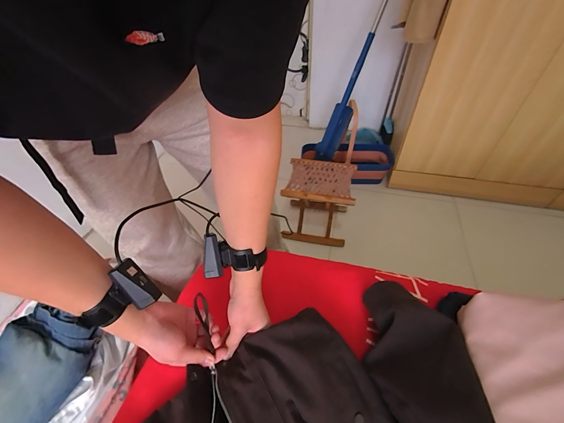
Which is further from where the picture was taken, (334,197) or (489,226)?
(489,226)

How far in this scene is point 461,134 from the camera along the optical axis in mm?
1089

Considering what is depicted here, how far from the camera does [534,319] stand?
1.311 feet

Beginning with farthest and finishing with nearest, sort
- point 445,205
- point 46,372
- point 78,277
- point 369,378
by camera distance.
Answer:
1. point 445,205
2. point 46,372
3. point 369,378
4. point 78,277

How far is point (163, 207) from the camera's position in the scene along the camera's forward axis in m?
0.65

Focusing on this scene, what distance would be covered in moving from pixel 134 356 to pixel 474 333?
0.68 m

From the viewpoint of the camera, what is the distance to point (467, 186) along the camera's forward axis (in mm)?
1360

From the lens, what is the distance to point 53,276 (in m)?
0.31

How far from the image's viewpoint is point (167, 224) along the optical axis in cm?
68.8

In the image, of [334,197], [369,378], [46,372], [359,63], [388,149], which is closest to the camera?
[369,378]

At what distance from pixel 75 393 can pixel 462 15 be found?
4.808 feet

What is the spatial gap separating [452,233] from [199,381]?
122.1 centimetres

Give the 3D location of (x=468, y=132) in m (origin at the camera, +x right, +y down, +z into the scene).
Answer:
(0.758, -0.321, 1.077)

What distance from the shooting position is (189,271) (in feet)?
2.58

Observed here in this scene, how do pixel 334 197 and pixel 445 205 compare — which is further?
pixel 445 205

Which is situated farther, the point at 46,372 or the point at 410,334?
the point at 46,372

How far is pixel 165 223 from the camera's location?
2.223 ft

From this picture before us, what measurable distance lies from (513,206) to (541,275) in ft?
1.18

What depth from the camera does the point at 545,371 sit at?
365 mm

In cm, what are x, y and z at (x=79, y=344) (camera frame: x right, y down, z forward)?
(-41.4, 27.3, 54.3)

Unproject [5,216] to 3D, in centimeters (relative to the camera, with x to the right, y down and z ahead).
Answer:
(-29.3, 0.6, 28.1)

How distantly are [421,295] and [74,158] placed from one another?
29.08 inches

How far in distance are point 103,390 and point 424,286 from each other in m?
0.72
